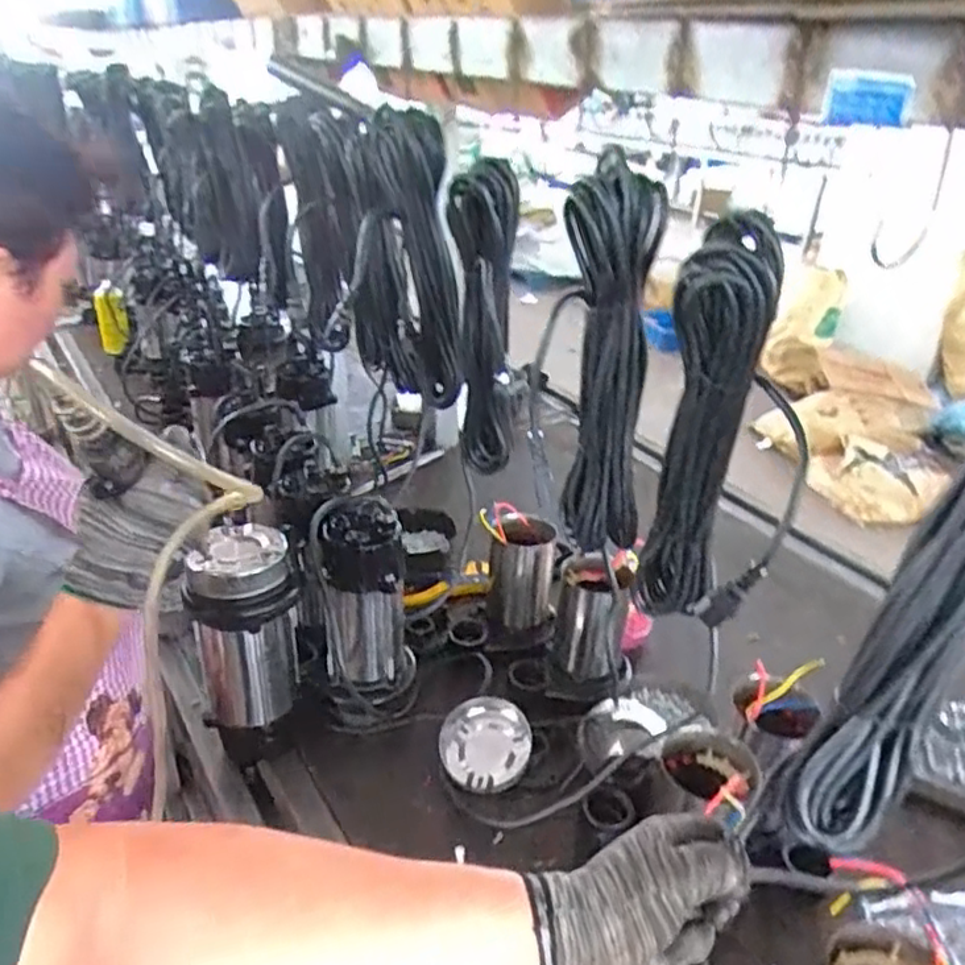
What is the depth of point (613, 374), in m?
0.67
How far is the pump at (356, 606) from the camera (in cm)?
91.1
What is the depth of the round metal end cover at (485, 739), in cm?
91.5
